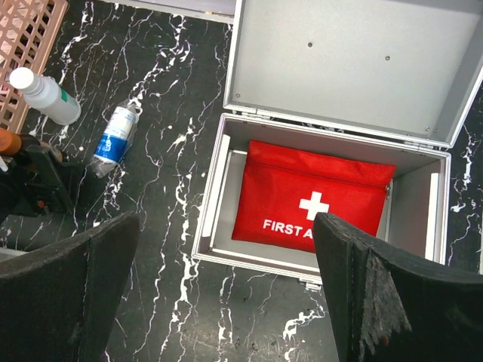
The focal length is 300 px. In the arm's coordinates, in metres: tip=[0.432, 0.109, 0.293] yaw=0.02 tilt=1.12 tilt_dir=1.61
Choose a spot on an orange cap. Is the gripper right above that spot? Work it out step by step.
Orange cap: at (10, 142)
Spot straight below the gripper: (238, 242)
Error right in the image ≈ -0.262 m
Error up in the image ≈ 0.109 m
Image right, in the arm's axes = (cos(yaw), sin(yaw)) = (cos(0.02), sin(0.02)) = (1.000, 0.020)
Image up, in the arm's axes = (-sin(yaw), cos(yaw)) = (-0.020, 1.000)
Move = error right × image right + error up × image up = -0.262 × (1.000, 0.020) + 0.109 × (-0.020, 1.000) = (-0.264, 0.104) m
New position = tip + move = (0.432, 0.109) + (-0.264, 0.104) = (0.168, 0.213) m
Distance to move = √((-0.264)² + 0.104²) = 0.284 m
Lined up (within 0.02 m)? 0.284 ≥ 0.02, so no
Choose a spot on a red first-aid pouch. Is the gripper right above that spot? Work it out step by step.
Red first-aid pouch: at (290, 185)
Spot straight below the gripper: (238, 242)
Error right in the image ≈ 0.068 m
Error up in the image ≈ 0.069 m
Image right, in the arm's axes = (cos(yaw), sin(yaw)) = (cos(0.02), sin(0.02)) = (1.000, 0.020)
Image up, in the arm's axes = (-sin(yaw), cos(yaw)) = (-0.020, 1.000)
Move = error right × image right + error up × image up = 0.068 × (1.000, 0.020) + 0.069 × (-0.020, 1.000) = (0.067, 0.070) m
New position = tip + move = (0.432, 0.109) + (0.067, 0.070) = (0.499, 0.179) m
Distance to move = √(0.067² + 0.070²) = 0.097 m
Lined up (within 0.02 m)? 0.097 ≥ 0.02, so no
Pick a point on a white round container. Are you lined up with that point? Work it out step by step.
White round container: at (44, 96)
Spot straight below the gripper: (238, 242)
Error right in the image ≈ -0.249 m
Error up in the image ≈ 0.182 m
Image right, in the arm's axes = (cos(yaw), sin(yaw)) = (cos(0.02), sin(0.02)) = (1.000, 0.020)
Image up, in the arm's axes = (-sin(yaw), cos(yaw)) = (-0.020, 1.000)
Move = error right × image right + error up × image up = -0.249 × (1.000, 0.020) + 0.182 × (-0.020, 1.000) = (-0.253, 0.177) m
New position = tip + move = (0.432, 0.109) + (-0.253, 0.177) = (0.179, 0.286) m
Distance to move = √((-0.253)² + 0.177²) = 0.309 m
Lined up (within 0.02 m)? 0.309 ≥ 0.02, so no
